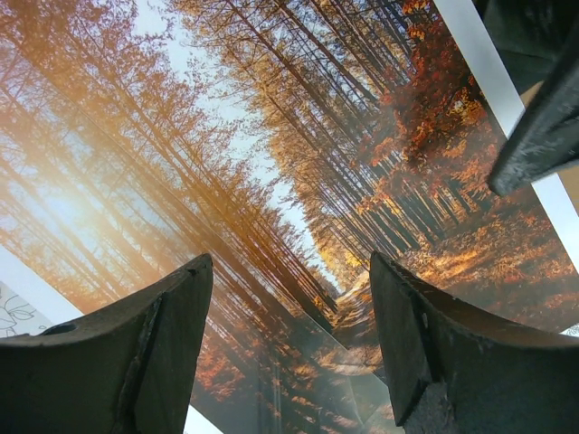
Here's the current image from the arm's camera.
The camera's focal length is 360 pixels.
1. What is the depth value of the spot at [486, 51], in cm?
20.4
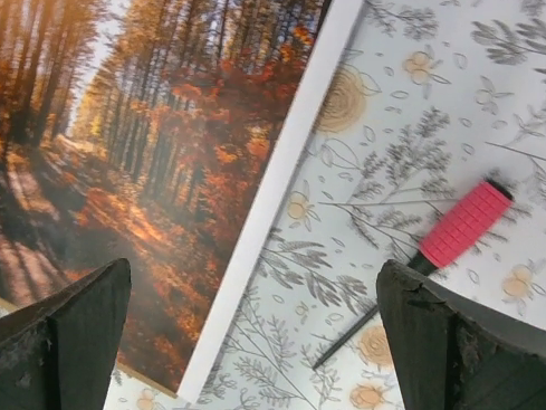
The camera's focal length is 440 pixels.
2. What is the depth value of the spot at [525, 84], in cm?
24.5
